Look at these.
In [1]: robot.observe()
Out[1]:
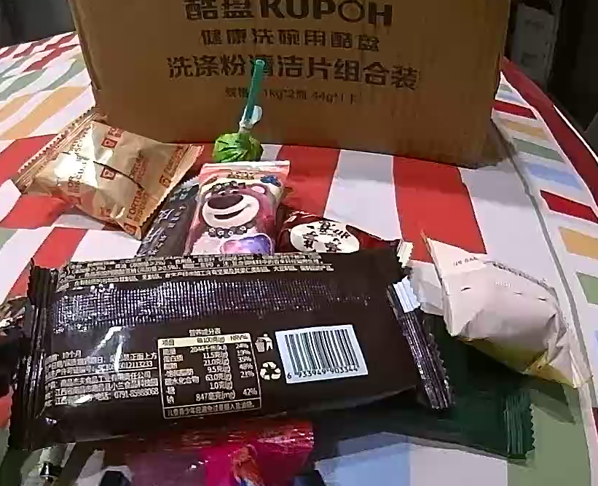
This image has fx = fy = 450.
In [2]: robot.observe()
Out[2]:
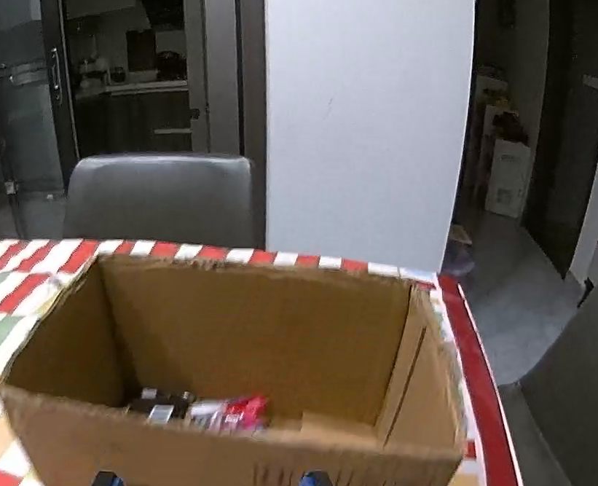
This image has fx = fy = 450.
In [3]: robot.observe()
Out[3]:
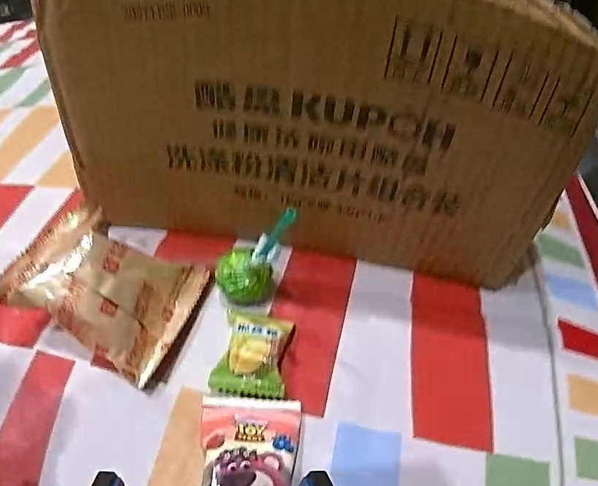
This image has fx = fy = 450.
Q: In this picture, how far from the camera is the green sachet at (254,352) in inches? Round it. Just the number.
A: 7
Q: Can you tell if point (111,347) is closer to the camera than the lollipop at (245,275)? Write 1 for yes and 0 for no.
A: 1
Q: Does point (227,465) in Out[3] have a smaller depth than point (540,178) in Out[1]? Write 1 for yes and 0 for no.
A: 1
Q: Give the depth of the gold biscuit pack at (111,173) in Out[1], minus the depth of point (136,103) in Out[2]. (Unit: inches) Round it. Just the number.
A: -122
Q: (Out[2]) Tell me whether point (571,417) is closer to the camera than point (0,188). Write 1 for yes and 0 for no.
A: 1
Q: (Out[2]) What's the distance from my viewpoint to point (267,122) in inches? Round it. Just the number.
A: 53
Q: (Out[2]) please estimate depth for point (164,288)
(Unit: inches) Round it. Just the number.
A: 12
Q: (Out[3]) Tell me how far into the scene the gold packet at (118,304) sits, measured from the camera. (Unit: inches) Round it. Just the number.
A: 7
